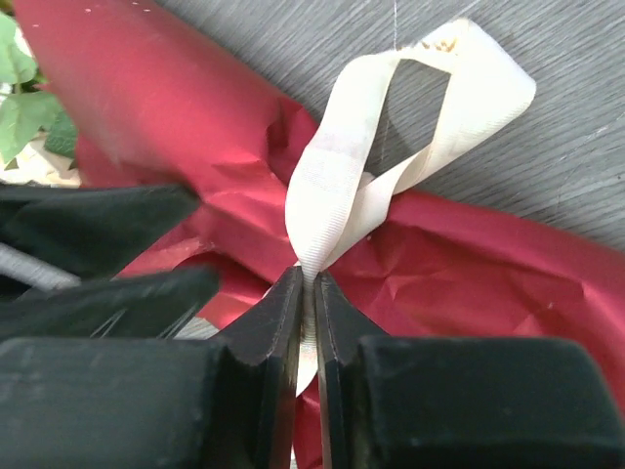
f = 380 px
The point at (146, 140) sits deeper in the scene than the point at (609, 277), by 6.1 cm.
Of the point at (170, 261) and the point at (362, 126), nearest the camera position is the point at (362, 126).
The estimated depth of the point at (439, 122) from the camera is 15.1 cm.
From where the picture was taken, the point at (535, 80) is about 15.5 cm away.
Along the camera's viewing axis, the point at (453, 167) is 17.8 cm out.
